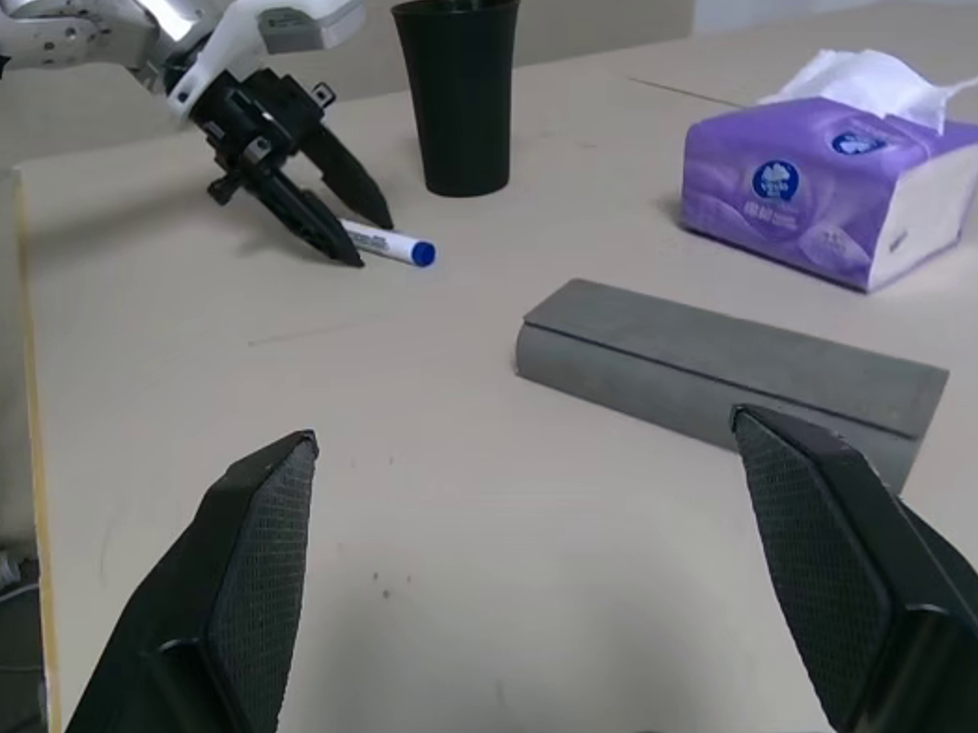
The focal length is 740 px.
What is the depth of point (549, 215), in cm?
47.2
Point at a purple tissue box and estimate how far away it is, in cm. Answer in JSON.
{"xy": [838, 193], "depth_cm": 34.8}
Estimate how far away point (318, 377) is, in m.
0.332
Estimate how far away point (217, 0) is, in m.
0.395
